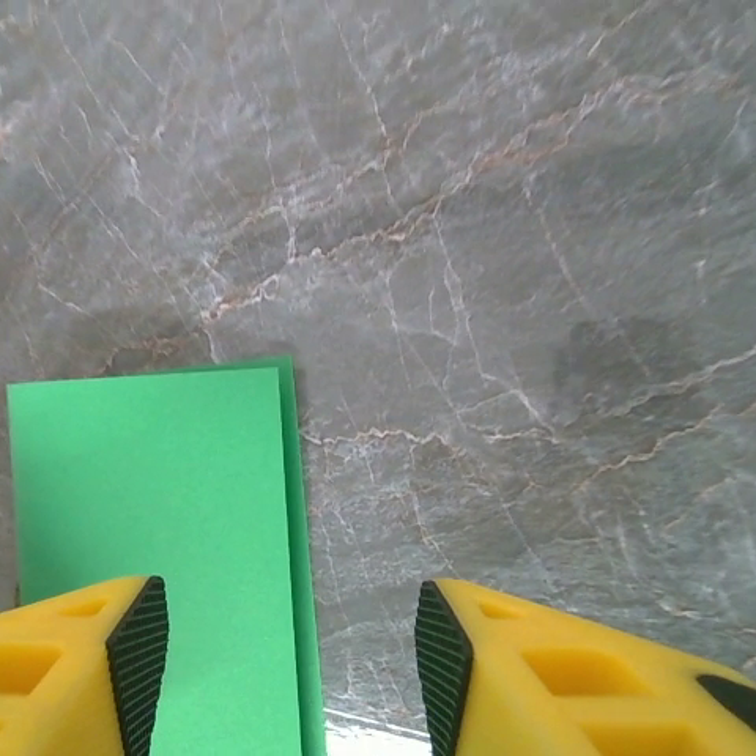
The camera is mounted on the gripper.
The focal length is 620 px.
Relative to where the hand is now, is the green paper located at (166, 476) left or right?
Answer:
My answer: left.
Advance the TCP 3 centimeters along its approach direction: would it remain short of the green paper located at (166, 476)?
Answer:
Yes
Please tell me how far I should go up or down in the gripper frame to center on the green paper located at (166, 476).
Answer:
You'd move 2.6 centimeters down.
